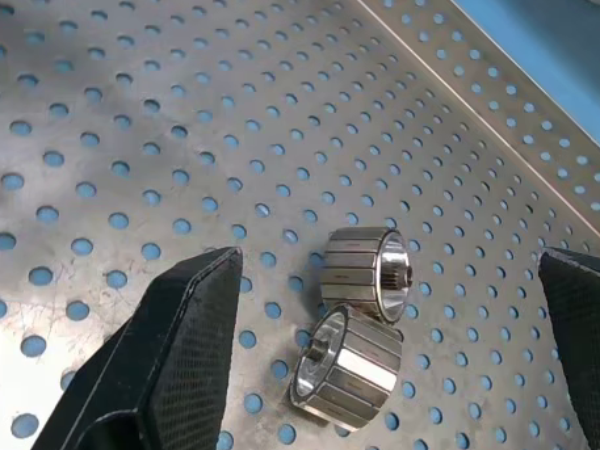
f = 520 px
nearest pick (the spot at (403, 137), the spot at (282, 167)): spot at (282, 167)
nearest pick (the spot at (464, 256), the spot at (192, 159)): spot at (192, 159)
nearest pick (the spot at (92, 228), the spot at (61, 411)): spot at (61, 411)
